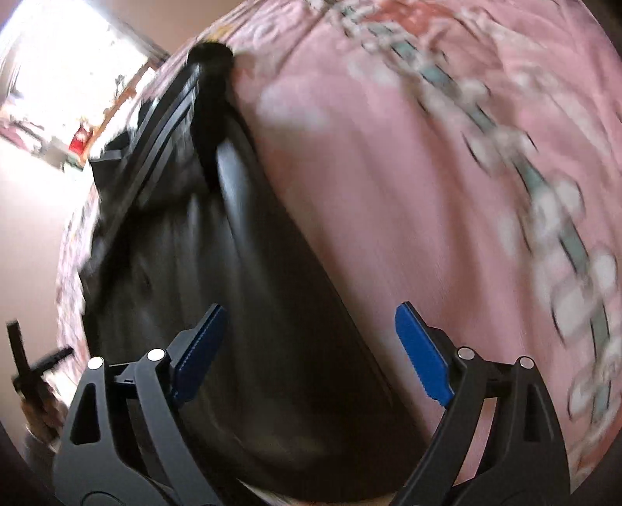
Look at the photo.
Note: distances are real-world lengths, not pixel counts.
line length the spot at <240, 293> to the spot at <205, 243>:
7.9 centimetres
the spot at <234, 99> to the spot at <305, 137> dist:
16.5 centimetres
3D distance between the spot at <481, 144> and the spot at <210, 282>:
29.2 centimetres
less depth (the spot at <210, 282> vs the spot at <383, 199>):
The spot at <383, 199>
the spot at <234, 99> distance from lens:
29.4 centimetres
the spot at <240, 293> distance from viewpoint:
21.0 centimetres
the spot at <305, 137> observed depth:
22.5 centimetres
the spot at <481, 144> camera depth:
16.0 centimetres
